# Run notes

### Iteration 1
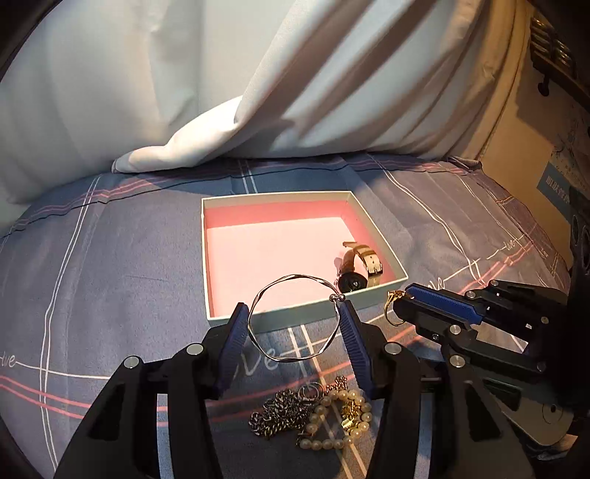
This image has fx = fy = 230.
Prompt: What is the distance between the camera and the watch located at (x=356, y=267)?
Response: About 27.7 centimeters

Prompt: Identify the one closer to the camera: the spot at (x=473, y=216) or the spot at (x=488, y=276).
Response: The spot at (x=488, y=276)

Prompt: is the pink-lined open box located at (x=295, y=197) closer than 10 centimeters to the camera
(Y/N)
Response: N


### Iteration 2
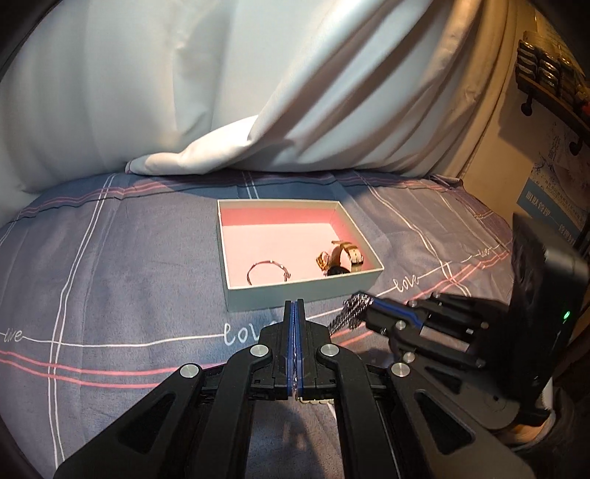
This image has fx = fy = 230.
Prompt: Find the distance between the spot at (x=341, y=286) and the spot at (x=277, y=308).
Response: About 8.3 centimeters


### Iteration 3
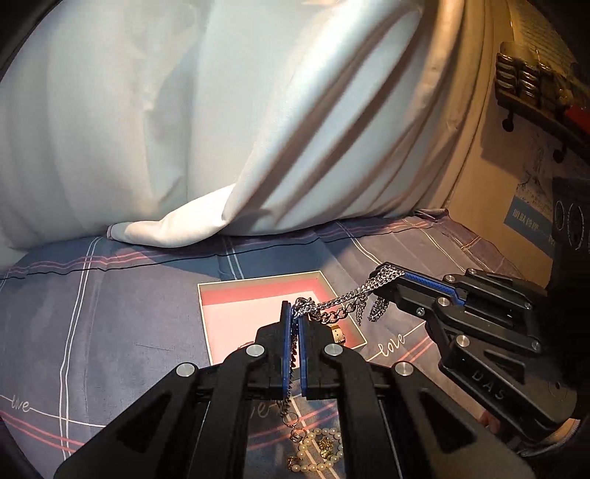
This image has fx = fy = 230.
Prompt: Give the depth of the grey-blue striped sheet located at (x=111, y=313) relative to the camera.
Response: About 25.7 centimeters

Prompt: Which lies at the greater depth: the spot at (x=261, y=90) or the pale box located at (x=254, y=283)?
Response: The pale box located at (x=254, y=283)

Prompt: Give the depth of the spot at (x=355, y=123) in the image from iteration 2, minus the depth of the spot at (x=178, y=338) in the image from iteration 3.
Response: 12.1 centimeters

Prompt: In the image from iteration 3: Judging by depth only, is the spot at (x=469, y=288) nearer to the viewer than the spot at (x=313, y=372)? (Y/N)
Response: N

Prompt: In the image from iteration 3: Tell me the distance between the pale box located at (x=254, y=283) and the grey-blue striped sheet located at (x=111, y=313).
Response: About 24.6 centimeters

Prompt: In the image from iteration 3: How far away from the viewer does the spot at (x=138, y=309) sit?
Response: About 28.1 centimeters

